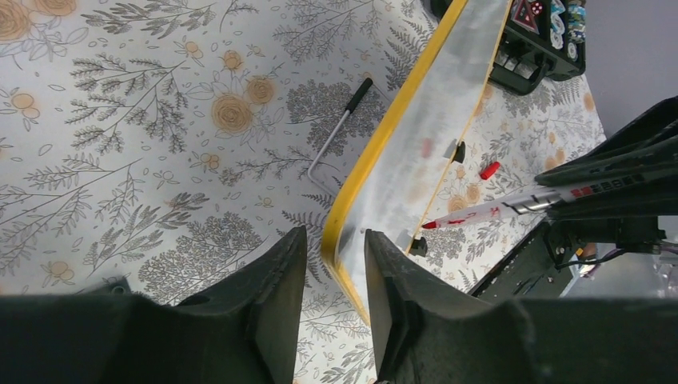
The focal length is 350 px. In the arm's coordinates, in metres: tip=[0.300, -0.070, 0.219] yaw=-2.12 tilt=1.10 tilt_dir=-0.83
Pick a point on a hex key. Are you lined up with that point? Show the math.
Hex key: pixel (359, 95)
Going straight down, the gripper lands at: (335, 238)
Error right in the image ≈ 0.137 m
Error up in the image ≈ 0.176 m
Image right, in the arm's axes = (cos(yaw), sin(yaw)) = (cos(-2.12), sin(-2.12)) = (-0.522, -0.853)
Image up, in the arm's axes = (-sin(yaw), cos(yaw)) = (0.853, -0.522)
Move = error right · image right + error up · image up = 0.137 · (-0.522, -0.853) + 0.176 · (0.853, -0.522) = (0.079, -0.209) m
New position = tip + move = (0.300, -0.070) + (0.079, -0.209) = (0.379, -0.279) m
Length of the move = √(0.079² + (-0.209)²) = 0.223 m
Lined up (within 0.02 m)? 0.223 ≥ 0.02, so no
